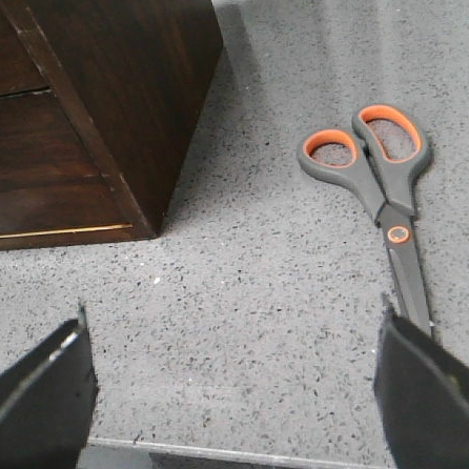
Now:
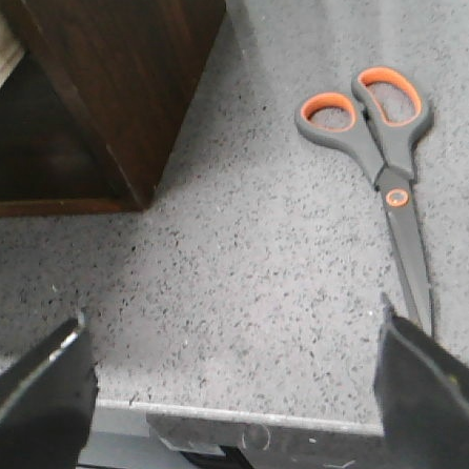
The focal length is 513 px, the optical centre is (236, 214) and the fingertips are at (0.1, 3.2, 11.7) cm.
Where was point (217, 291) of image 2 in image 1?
[221, 328]
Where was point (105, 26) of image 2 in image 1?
[117, 62]
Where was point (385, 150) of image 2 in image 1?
[386, 187]
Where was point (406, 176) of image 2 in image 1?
[407, 213]
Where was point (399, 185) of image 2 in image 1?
[399, 222]
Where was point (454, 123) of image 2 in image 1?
[453, 160]
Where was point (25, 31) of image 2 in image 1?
[45, 66]
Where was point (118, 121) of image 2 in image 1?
[130, 151]
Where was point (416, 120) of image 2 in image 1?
[416, 157]
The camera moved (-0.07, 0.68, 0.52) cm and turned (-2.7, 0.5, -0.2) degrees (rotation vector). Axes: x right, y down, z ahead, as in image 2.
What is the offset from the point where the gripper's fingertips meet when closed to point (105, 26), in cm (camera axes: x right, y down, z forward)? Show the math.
In image 1: (117, 62)
Lens distortion: small
Without the rotation = (117, 62) rotated by (2.7, -0.5, 0.2) degrees = (111, 35)
Parallax in y = 35 - 26 = 9 px, too small to triangulate
Depth ≈ 28.9 cm
Right of the camera ≈ -7.3 cm
Down from the camera ≈ -10.4 cm
Offset = (right, down, depth) - fingertips = (-7.3, -10.4, 28.9) - (0.1, 3.2, 11.7) = (-7.4, -13.6, 17.2) cm
Between the fingers? no
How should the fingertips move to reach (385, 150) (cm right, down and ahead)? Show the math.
In image 1: (386, 187)
Lens distortion: small
Without the rotation = (386, 187) rotated by (2.7, -0.5, 0.2) degrees = (382, 163)
Parallax in y = 163 - 150 = 13 px
Pixels from centre = 163 - 214 = -51 px
Depth = (focal length * move down - pixels from centre * move ahead) / parallax = (513 * 0.68 - (-51) * 0.52) / 13 = (348.84 - (-26.52)) / 13 = 375.36 / 13 = 28.9 cm
Right of the camera = (x - centre x) * depth / focal length = (385 - 236) * 28.9 / 513 = 8.4 cm
Down from the camera = (y - centre y) * depth / focal length = (150 - 214) * 28.9 / 513 = -3.6 cm
Offset = (right, down, depth) - fingertips = (8.4, -3.6, 28.9) - (0.1, 3.2, 11.7) = (8.3, -6.8, 17.2) cm
Between the fingers? no
